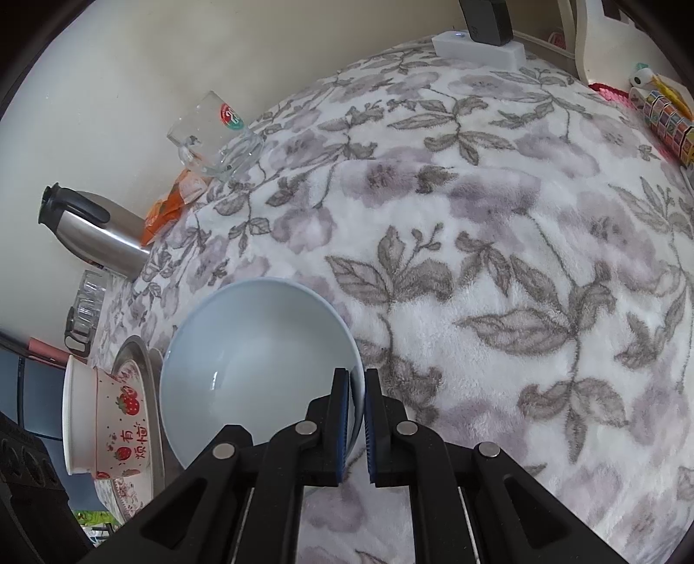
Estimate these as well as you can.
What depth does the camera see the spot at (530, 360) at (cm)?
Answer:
10.8 centimetres
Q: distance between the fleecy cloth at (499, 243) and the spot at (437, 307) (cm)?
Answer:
5.2 centimetres
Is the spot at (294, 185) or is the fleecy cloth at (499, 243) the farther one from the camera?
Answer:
The spot at (294, 185)
